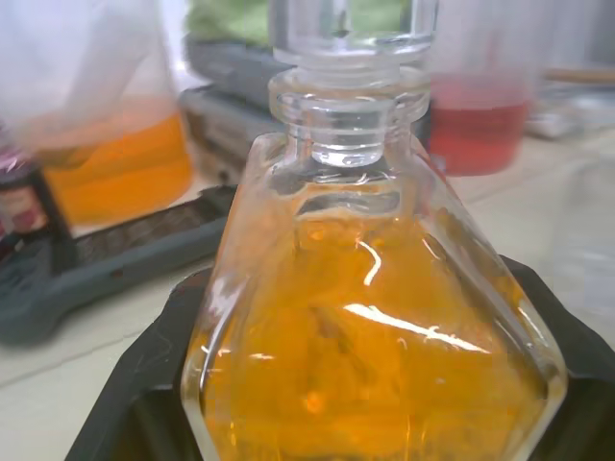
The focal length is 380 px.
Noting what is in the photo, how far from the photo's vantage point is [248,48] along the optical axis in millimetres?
314

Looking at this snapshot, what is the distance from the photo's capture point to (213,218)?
0.990 ft

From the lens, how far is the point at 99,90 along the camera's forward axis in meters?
0.31

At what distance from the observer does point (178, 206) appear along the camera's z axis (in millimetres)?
325

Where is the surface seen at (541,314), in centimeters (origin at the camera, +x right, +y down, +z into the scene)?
(3.8, 1.4, 6.1)

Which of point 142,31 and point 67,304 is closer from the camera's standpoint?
point 67,304

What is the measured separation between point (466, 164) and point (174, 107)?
0.994 feet

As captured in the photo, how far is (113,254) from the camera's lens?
27.0 centimetres

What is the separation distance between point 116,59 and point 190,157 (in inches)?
5.13

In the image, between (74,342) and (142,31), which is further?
(142,31)

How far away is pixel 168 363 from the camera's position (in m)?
0.06

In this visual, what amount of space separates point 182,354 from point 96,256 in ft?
0.82

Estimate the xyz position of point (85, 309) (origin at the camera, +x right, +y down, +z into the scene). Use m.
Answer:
(-0.155, 0.056, 0.262)

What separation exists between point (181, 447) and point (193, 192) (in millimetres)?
367

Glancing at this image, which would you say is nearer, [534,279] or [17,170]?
[534,279]

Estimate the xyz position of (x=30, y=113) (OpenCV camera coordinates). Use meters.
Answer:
(-0.224, -0.094, 0.304)

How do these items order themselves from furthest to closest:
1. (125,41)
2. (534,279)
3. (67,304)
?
1. (125,41)
2. (67,304)
3. (534,279)

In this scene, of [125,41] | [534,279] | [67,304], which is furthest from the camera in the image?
[125,41]

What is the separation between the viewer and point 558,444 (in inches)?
2.20

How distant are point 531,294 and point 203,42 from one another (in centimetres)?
38.2

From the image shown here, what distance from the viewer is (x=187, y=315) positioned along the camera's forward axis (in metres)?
0.06

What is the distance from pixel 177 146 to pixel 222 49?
0.346 feet

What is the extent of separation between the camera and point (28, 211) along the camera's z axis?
28.1 centimetres
